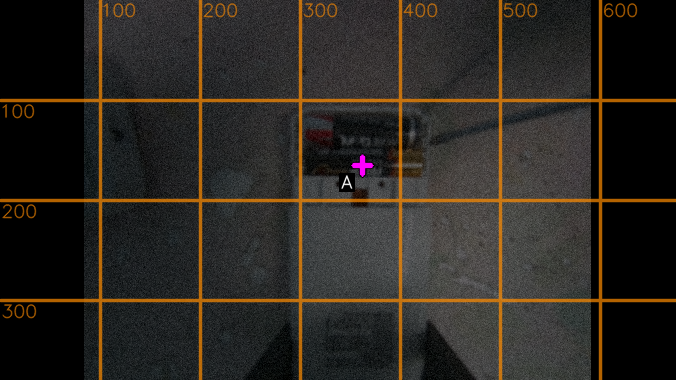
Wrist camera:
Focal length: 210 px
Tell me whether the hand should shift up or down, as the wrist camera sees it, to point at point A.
up
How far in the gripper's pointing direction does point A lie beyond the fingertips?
approximately 2.1 centimeters
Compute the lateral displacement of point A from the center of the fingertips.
0.3 centimeters to the right
